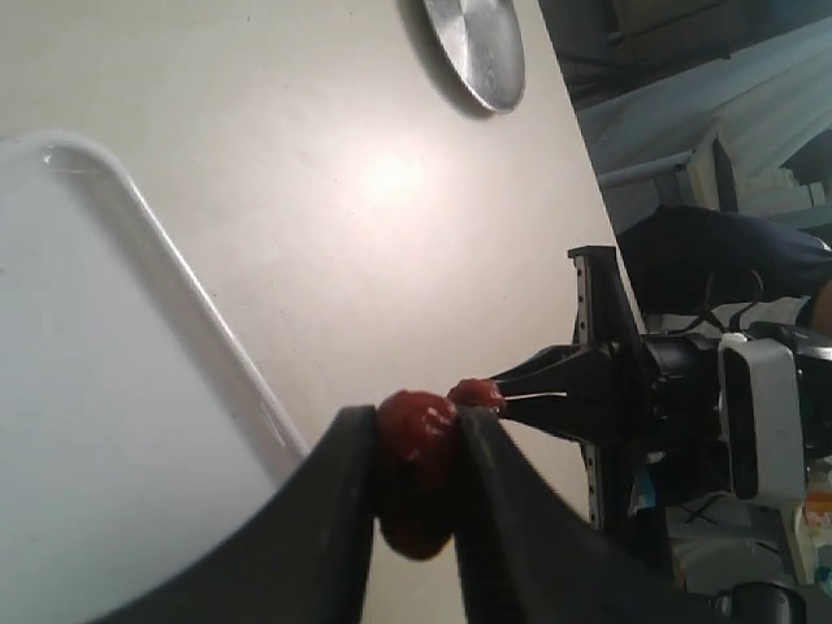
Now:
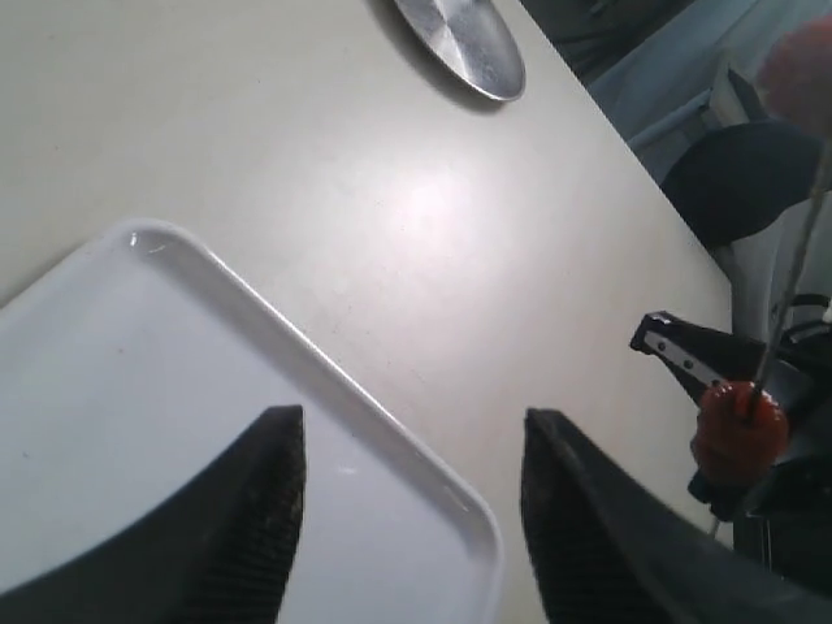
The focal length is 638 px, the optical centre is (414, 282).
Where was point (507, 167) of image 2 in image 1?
[477, 178]
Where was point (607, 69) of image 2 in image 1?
[604, 101]
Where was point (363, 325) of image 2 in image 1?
[279, 303]
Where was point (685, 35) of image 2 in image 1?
[686, 93]
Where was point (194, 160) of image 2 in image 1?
[150, 82]
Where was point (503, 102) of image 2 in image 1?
[494, 112]
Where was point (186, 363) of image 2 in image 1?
[73, 299]
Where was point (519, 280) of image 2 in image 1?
[452, 295]
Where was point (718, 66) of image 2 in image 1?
[706, 132]
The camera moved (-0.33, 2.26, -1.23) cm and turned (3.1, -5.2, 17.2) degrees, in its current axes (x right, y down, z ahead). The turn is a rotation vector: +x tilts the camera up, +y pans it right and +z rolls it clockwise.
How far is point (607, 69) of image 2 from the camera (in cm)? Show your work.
Same point in image 1: (604, 101)
Lens distortion: small
Corrected for the turn = (604, 101) rotated by (-3.1, 5.2, -17.2) degrees = (606, 76)
Parallax in y = 76 - 69 = 7 px, too small to triangulate
Depth by eye: about 200.8 cm
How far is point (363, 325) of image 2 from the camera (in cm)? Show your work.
Same point in image 1: (279, 303)
Lens distortion: small
Corrected for the turn = (279, 303) rotated by (-3.1, 5.2, -17.2) degrees = (354, 367)
Parallax in y = 367 - 325 = 42 px
Pixels from centre = 367 - 282 = 85 px
Depth = (focal length * move down - pixels from centre * move ahead) / parallax = (638 * 2.26 - 85 * (-1.23)) / 42 = (1441.88 - (-104.55)) / 42 = 1546.43 / 42 = 36.8 cm
